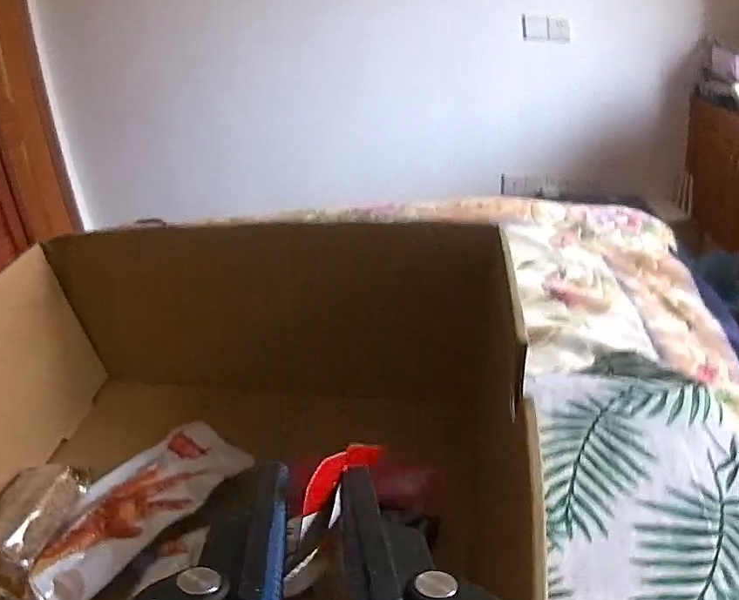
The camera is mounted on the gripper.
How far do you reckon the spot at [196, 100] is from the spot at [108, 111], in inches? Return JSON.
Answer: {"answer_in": 15.7}
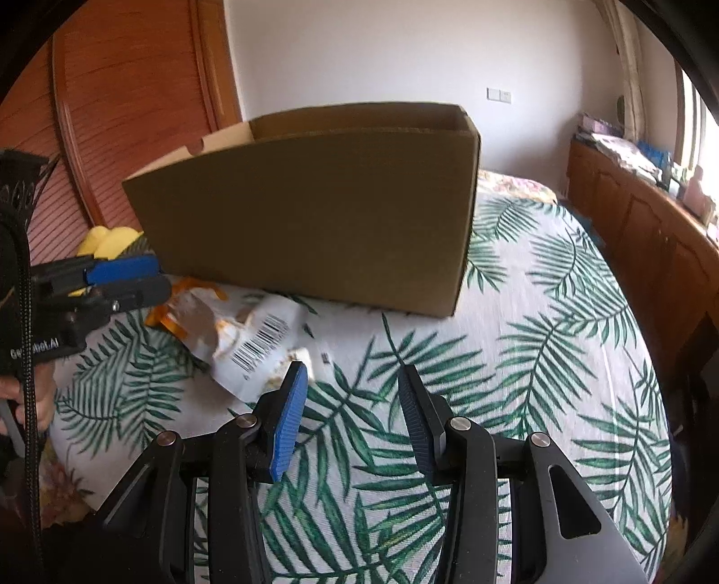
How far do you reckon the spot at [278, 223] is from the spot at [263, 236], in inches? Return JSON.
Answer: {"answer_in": 0.7}
